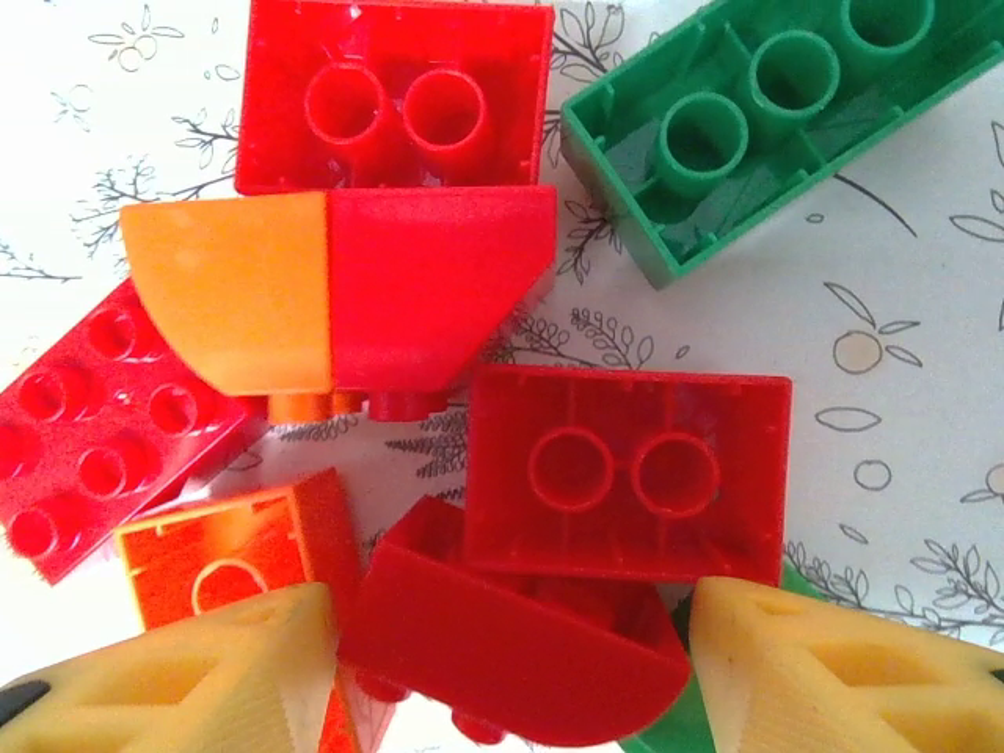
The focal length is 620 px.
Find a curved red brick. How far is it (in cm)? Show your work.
Pixel: (471, 603)
Edge pixels: (362, 581), (669, 705)
Size in the image = √((669 − 362)² + (705 − 581)²) = 331 px
True size ≈ 4.6 cm
Distance from the camera = focal length × true size / size in the image = 620 × 4.6 / 331 = 8.6 cm
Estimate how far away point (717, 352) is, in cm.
11.3
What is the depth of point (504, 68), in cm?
9.5
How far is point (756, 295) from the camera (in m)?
0.113
